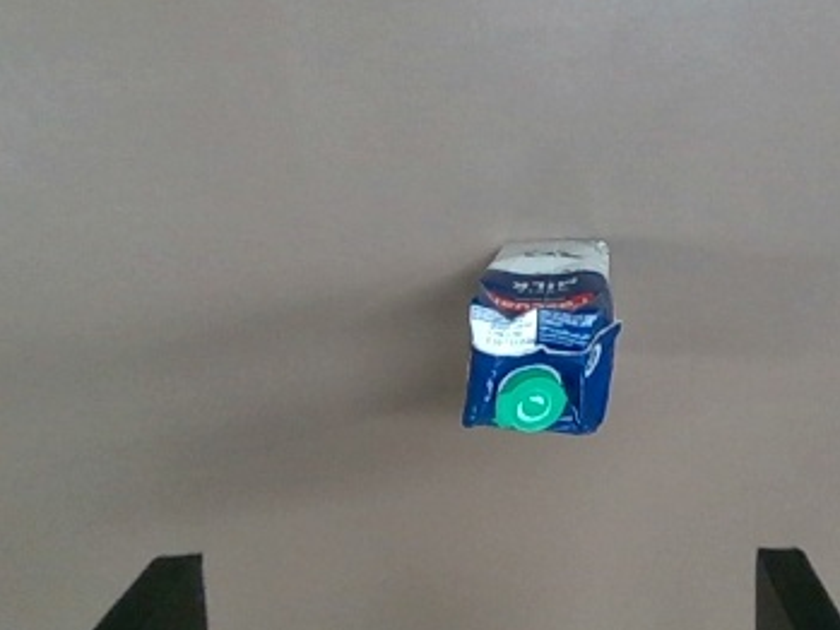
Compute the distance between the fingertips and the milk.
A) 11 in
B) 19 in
A
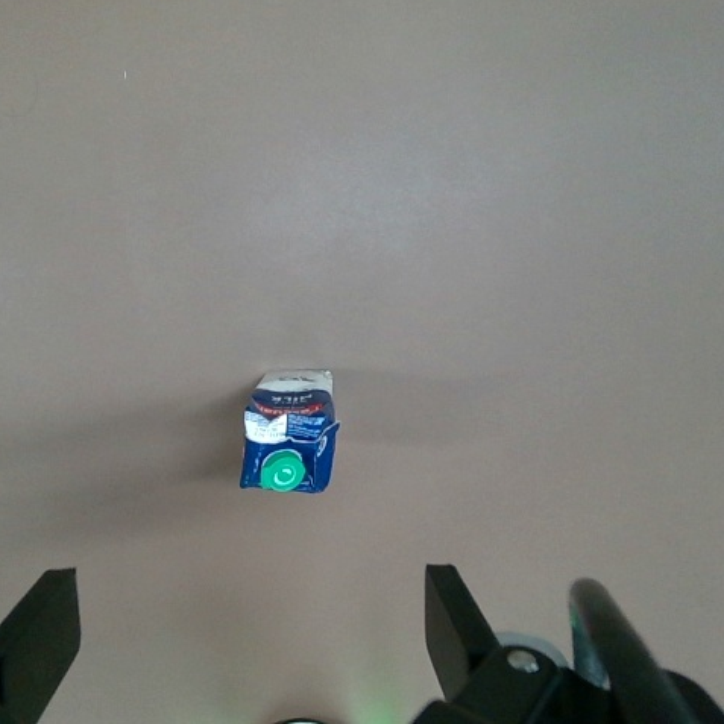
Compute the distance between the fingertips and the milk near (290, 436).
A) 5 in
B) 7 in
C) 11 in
C
